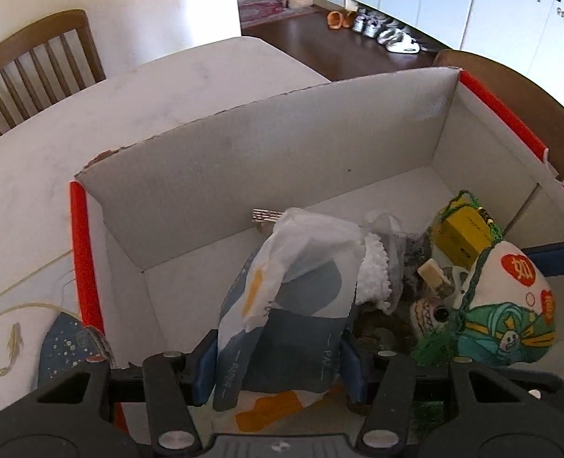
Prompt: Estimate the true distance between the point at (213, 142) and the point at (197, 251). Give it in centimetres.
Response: 9.5 centimetres

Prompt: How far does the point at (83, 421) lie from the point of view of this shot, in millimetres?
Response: 56 millimetres

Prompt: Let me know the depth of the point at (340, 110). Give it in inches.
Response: 8.6 inches

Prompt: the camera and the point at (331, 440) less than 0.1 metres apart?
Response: yes

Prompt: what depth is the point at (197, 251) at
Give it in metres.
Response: 0.262 metres

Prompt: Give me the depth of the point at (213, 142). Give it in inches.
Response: 7.8 inches

